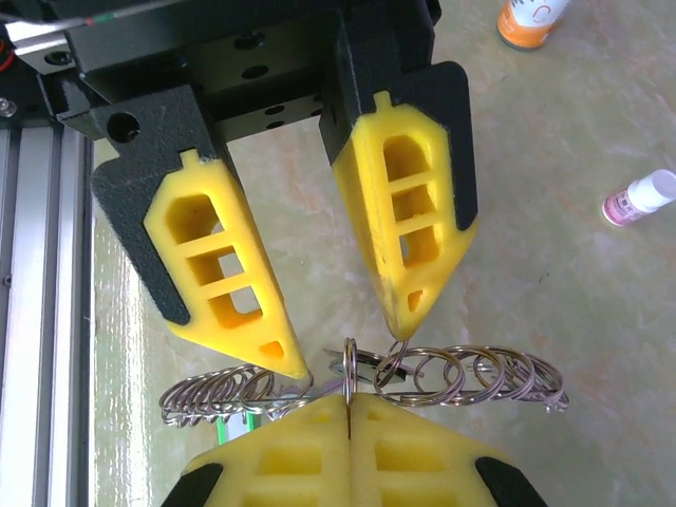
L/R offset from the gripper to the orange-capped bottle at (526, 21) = 16.5 cm to the right.
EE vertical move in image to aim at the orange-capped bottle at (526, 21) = Up.
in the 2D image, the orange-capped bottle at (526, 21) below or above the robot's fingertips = Above.
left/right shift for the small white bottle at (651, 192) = 23.0 cm to the right.
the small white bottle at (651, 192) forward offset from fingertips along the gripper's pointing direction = 22.7 cm.
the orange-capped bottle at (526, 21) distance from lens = 36.5 cm.
